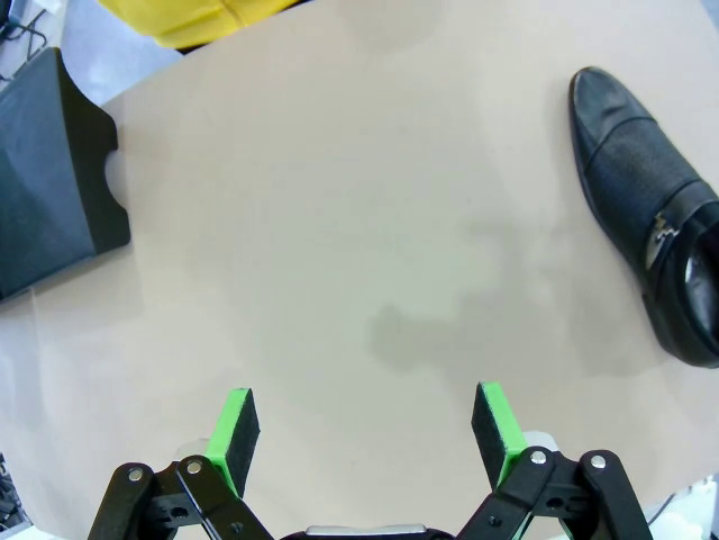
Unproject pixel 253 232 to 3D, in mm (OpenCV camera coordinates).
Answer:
(-100, -44, 372)

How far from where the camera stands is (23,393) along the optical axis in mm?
454

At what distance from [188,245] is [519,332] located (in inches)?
12.77

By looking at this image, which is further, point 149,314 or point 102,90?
point 102,90

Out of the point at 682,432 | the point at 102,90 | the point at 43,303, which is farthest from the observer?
the point at 102,90

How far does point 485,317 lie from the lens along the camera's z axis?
1.087ft

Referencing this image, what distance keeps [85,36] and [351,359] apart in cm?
238.5

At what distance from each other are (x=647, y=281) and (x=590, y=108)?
15.0 cm

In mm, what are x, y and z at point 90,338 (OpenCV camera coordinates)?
(-327, 71, 417)

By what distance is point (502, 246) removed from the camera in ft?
1.078

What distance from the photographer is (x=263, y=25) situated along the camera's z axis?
1.226 ft

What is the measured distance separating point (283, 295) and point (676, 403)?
0.393m

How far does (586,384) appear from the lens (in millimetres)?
313

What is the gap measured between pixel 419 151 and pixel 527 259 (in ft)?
0.431

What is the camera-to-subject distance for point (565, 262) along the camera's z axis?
0.318m

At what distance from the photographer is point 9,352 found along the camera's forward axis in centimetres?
46.0

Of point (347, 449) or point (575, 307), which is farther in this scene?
point (347, 449)

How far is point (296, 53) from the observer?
0.365 meters

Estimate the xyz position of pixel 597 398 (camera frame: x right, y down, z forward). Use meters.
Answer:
(0.212, 0.106, 0.310)

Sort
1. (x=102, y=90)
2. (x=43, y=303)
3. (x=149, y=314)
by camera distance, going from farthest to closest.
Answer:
(x=102, y=90) → (x=43, y=303) → (x=149, y=314)

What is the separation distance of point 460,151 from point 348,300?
0.534 feet

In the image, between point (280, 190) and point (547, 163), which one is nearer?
point (547, 163)

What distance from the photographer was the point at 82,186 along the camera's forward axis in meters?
0.336
